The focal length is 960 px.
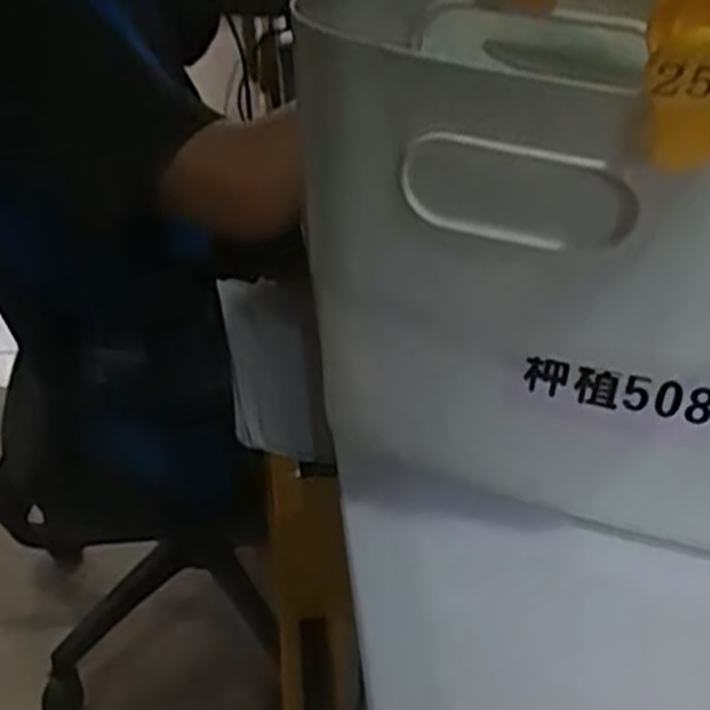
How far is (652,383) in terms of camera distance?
0.411 metres

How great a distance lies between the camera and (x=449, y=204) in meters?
0.347

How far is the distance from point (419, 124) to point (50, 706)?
48.77 inches

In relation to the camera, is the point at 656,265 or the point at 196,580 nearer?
the point at 656,265

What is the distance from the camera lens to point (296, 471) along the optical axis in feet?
1.953

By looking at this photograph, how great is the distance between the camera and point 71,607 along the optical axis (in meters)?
1.551

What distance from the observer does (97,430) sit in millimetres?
1048

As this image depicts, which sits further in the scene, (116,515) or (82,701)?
(82,701)

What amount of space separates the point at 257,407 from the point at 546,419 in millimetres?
232

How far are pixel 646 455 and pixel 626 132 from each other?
185 millimetres

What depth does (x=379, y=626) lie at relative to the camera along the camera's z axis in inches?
18.01

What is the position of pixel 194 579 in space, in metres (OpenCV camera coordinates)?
(-0.233, 0.326, 1.380)

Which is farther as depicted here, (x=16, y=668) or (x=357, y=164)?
(x=16, y=668)

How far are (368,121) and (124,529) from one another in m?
0.926

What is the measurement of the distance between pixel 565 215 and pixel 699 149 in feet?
0.174

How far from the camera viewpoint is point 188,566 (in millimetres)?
1368

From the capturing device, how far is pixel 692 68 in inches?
10.69

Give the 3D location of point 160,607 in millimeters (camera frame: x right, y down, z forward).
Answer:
(-280, 362, 1360)

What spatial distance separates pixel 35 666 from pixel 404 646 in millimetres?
1064

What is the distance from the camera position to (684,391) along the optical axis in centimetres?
41.1

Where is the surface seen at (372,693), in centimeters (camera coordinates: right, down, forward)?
(0.8, 15.8, 43.6)

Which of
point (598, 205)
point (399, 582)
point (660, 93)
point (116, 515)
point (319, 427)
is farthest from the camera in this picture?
point (116, 515)

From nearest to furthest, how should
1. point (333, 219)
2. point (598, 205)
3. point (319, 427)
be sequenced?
point (598, 205) → point (333, 219) → point (319, 427)
